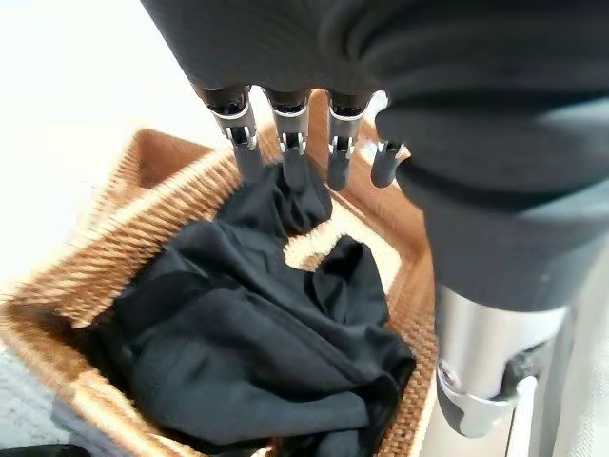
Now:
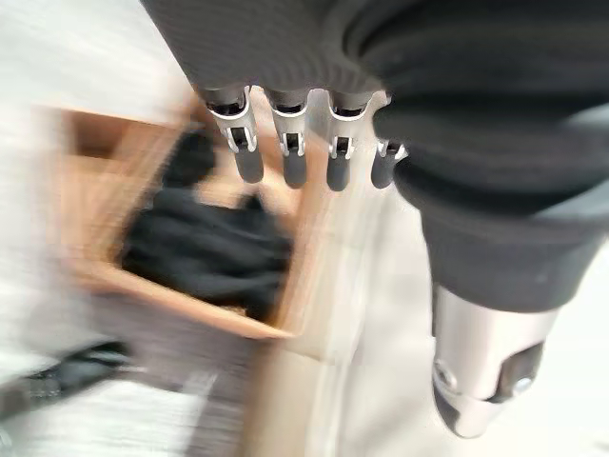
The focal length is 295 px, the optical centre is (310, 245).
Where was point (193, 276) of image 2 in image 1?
[201, 384]
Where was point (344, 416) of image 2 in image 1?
out of view
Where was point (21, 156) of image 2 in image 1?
[80, 176]
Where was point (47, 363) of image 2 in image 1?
out of view
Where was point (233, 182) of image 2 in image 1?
[312, 240]
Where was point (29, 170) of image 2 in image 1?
[81, 192]
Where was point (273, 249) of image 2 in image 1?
[360, 357]
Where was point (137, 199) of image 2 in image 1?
[157, 226]
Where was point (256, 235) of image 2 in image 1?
[334, 324]
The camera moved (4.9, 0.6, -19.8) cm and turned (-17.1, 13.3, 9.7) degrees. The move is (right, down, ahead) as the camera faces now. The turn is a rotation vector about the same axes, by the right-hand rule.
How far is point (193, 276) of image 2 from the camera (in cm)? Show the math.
Same point in image 1: (201, 384)
Lens distortion: small
Without the rotation = (201, 384) rotated by (17.1, -13.3, -9.7) degrees = (150, 318)
Shift in x = 150 - 193 = -43 px
Pixels from centre = 150 - 310 = -160 px
Depth = (focal length × move right - pixels from centre × move ahead) / shift = (295 × 4.9 - (-160) × (-19.8)) / (-43) = (1445.5 - 3168) / (-43) = -1722.5 / (-43) = 40.1 cm
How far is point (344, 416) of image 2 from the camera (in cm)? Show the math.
Same point in image 1: out of view, so can't triangulate
Depth by eye ≈ 39.7 cm
